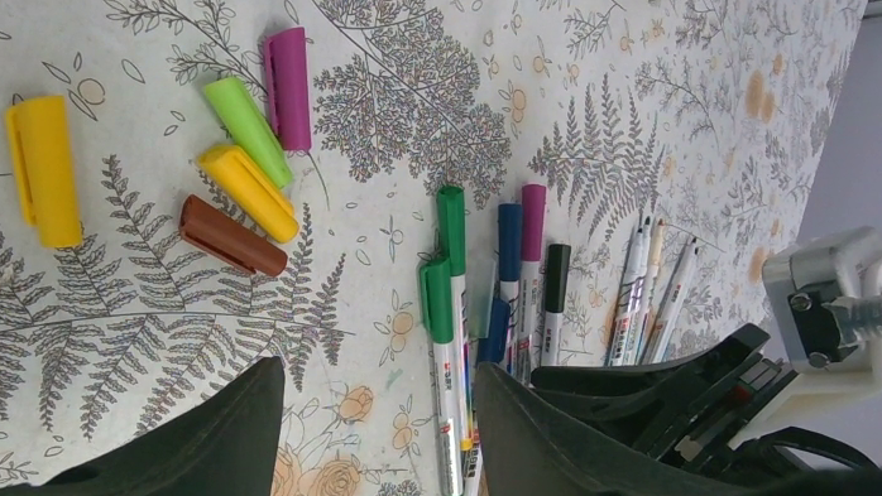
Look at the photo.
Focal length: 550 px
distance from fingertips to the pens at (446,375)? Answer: 12.7 centimetres
